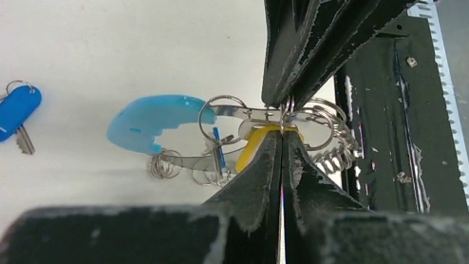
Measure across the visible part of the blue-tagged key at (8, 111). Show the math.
True size: about 2.2 cm
Edge pixels: (0, 103), (21, 124)
Size in the image = sqrt((21 - 0)^2 + (124 - 103)^2) = 30 px
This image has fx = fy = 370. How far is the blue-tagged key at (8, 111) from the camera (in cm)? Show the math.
Distance = focal length * true size / size in the image = 370 * 2.2 / 30 = 27.1 cm
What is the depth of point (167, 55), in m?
0.328
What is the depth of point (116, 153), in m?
0.286
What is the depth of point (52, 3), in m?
0.317
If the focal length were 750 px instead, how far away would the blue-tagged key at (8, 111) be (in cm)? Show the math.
Distance = focal length * true size / size in the image = 750 * 2.2 / 30 = 55.0 cm
